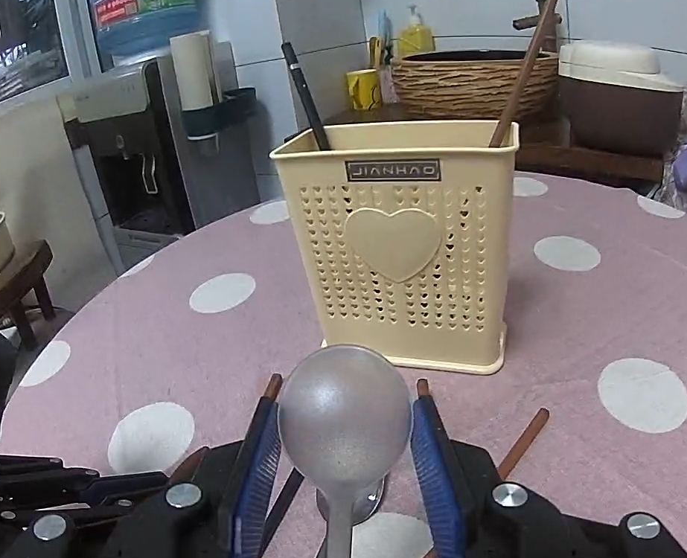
<question>What's the range from the camera to the surface at (384, 71)? Answer in a sentence.</question>
<answer>The z-distance from the camera to the surface at (384, 71) is 1.134 m.</answer>
<question>Checking: how far is the surface at (266, 353) from my camera right now? Answer in a sentence.</question>
<answer>The distance between the lens and the surface at (266, 353) is 0.353 m.</answer>
<question>In this picture, how far from the camera is the surface at (456, 294)? Answer in a sentence.</question>
<answer>The distance between the camera and the surface at (456, 294) comes out to 0.275 m.</answer>
<question>Based on this photo, what's the distance between the surface at (415, 21) and the surface at (384, 71)? Answer in a sentence.</question>
<answer>The segment joining the surface at (415, 21) and the surface at (384, 71) has a length of 0.178 m.</answer>
<question>How far do you reckon the surface at (649, 277) is from the surface at (266, 353)? Answer in a sentence.</question>
<answer>The estimated distance from the surface at (266, 353) to the surface at (649, 277) is 0.350 m.</answer>
<question>How far from the surface at (579, 379) is the surface at (456, 294)? Answer in a sentence.</question>
<answer>Measured in 3D, the distance from the surface at (456, 294) to the surface at (579, 379) is 0.107 m.</answer>
<question>Camera-to-surface at (649, 277) range? Answer in a sentence.</question>
<answer>The distance from the camera to the surface at (649, 277) is 0.358 m.</answer>
